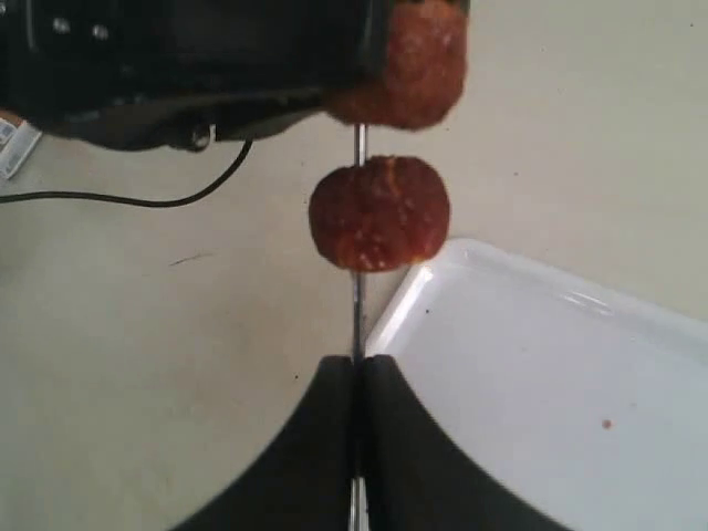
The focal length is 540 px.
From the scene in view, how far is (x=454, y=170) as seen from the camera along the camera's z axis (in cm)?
34.2

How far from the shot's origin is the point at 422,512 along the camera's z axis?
2.50 inches

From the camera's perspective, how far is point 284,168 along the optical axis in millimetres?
463

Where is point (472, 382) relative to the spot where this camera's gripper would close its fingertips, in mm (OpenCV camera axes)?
(57, 34, 147)

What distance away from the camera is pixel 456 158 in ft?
1.133

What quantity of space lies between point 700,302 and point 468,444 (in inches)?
4.56

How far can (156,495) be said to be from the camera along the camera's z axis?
0.370m

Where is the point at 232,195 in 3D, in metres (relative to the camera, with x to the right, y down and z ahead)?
(-0.108, -0.044, 0.495)

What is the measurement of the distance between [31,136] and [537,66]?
954mm

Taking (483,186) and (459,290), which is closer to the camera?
(459,290)

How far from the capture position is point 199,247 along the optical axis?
0.488 meters

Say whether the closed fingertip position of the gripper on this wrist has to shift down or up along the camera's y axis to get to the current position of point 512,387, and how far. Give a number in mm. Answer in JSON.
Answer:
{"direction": "down", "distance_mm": 33}

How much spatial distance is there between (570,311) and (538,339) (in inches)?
0.76

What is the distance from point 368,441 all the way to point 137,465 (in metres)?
0.366

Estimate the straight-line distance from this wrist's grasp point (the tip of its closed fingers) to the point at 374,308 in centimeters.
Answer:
21.0

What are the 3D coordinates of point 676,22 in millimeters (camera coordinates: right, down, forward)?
(173, -118, 294)

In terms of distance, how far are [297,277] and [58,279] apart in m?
0.402

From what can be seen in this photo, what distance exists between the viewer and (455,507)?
0.065m

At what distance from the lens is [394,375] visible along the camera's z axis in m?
0.105

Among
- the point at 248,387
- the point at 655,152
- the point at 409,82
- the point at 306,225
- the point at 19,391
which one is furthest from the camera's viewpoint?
the point at 19,391

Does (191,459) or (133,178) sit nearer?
(191,459)

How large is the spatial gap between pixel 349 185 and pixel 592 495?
7.25 inches

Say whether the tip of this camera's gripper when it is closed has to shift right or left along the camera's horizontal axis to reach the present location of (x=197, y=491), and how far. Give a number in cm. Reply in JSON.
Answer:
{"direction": "left", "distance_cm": 10.0}

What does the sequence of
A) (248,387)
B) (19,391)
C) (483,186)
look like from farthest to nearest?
(19,391) > (248,387) > (483,186)

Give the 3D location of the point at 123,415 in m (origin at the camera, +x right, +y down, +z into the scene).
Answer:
(-0.182, 0.137, 0.438)

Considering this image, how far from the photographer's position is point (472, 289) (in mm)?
292

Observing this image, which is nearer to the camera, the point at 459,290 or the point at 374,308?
the point at 459,290
